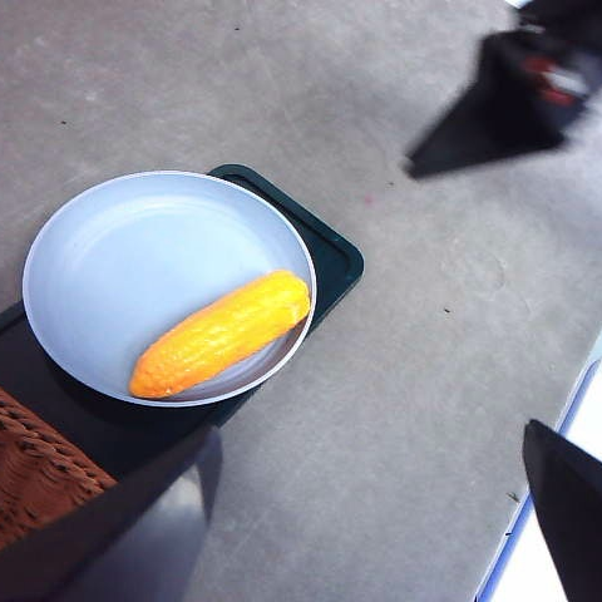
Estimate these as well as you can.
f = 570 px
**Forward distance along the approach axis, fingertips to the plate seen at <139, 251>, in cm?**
Something like 33.5 centimeters.

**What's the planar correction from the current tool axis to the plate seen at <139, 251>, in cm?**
Move 18.8 centimeters left and 5.0 centimeters down.

